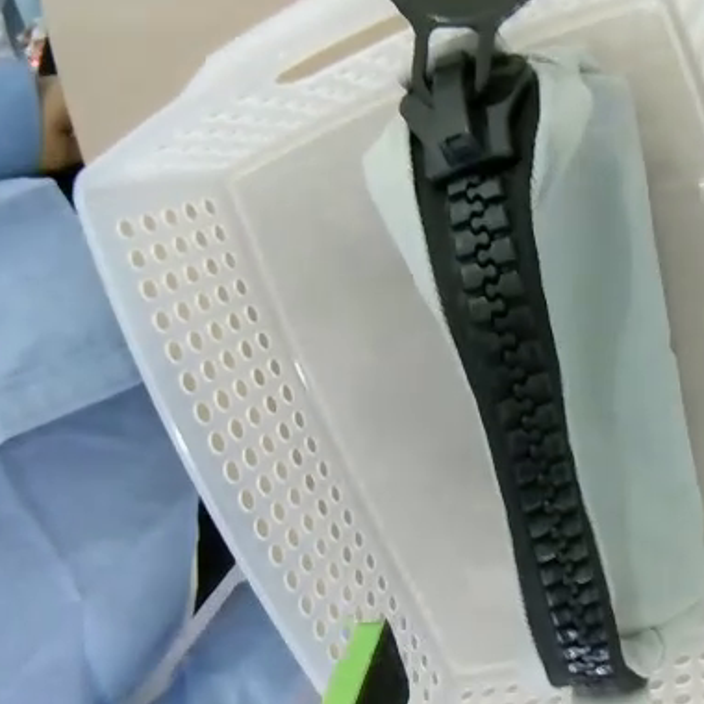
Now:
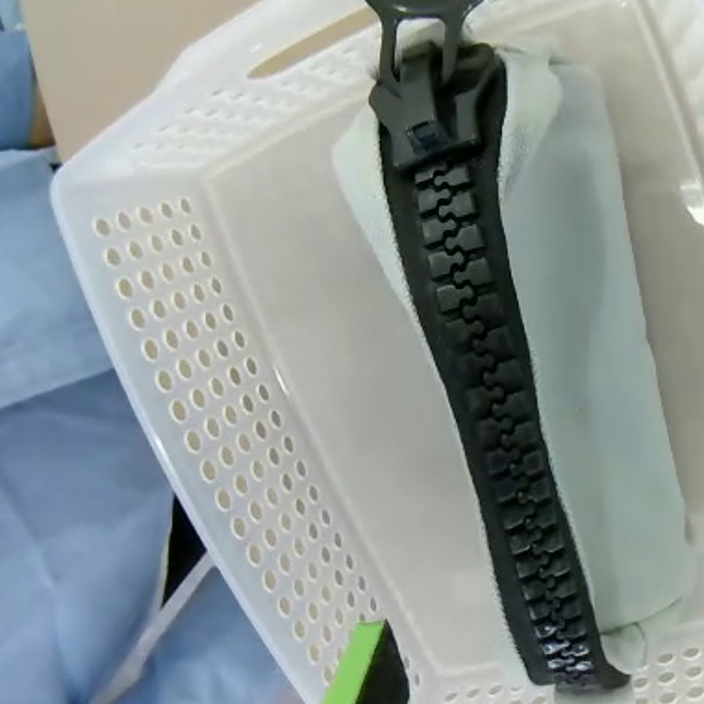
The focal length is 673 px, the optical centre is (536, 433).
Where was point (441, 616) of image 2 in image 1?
[461, 615]
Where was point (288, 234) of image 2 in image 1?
[312, 236]
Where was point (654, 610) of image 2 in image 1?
[673, 613]
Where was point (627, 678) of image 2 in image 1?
[644, 681]
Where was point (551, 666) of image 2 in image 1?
[571, 669]
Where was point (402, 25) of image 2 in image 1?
[435, 33]
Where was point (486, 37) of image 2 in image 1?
[517, 46]
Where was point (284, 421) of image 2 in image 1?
[307, 422]
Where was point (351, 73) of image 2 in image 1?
[379, 77]
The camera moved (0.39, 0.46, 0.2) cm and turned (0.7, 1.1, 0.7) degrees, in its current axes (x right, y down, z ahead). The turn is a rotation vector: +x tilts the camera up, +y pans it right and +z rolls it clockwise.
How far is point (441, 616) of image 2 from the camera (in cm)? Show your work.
Match in image 1: (461, 615)
Lens distortion: small
With the camera's turn undone = (461, 615) rotated by (-0.7, -1.1, -0.7) degrees = (450, 625)
Parallax in x = 450 - 441 = 9 px, too small to triangulate
Depth by eye ≈ 30.4 cm
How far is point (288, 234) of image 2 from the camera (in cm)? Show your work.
Match in image 1: (312, 236)
Lens distortion: too large to triangulate
Depth by eye ≈ 24.3 cm
